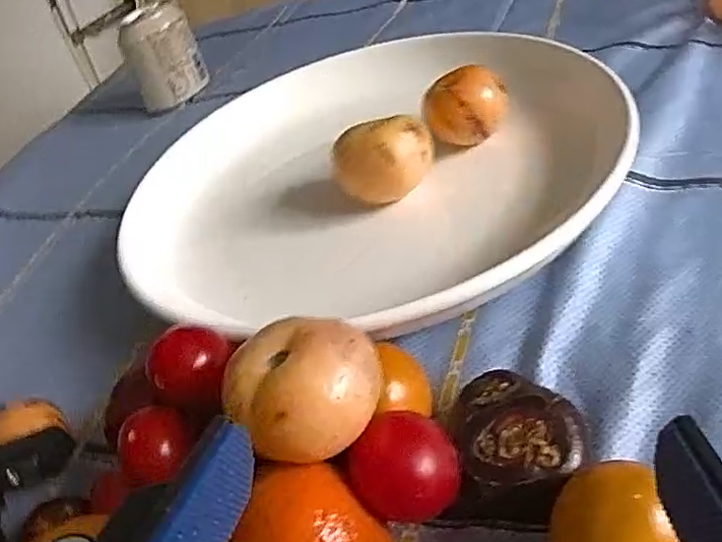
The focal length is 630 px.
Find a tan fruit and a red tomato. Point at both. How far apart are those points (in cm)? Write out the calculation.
Tan fruit: pixel (306, 382), depth ~ 14.8 cm
Red tomato: pixel (401, 465), depth ~ 15.4 cm
Difference across the image ~ 3.2 cm
Depth difference = 15.4 - 14.8 = 0.6 cm
Straight-line distance = sqrt(difference across the image**2 + depth difference**2) = sqrt(3.2**2 + 0.6**2) = 3.3 cm
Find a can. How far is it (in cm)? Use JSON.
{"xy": [158, 47], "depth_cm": 45.9}
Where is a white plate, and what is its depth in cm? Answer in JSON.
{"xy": [238, 235], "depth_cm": 30.4}
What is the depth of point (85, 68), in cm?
137.4
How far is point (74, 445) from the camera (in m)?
0.214
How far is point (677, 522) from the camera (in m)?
0.099
